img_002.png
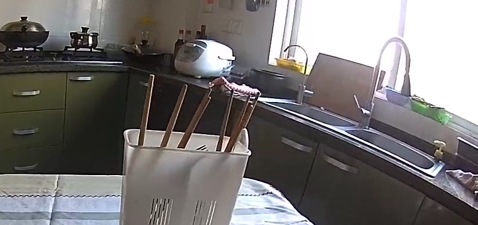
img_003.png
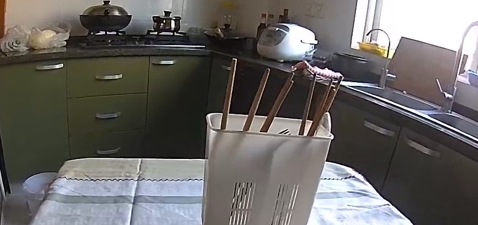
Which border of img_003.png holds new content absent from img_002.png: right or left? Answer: Left.
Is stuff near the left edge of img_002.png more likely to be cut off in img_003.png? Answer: No.
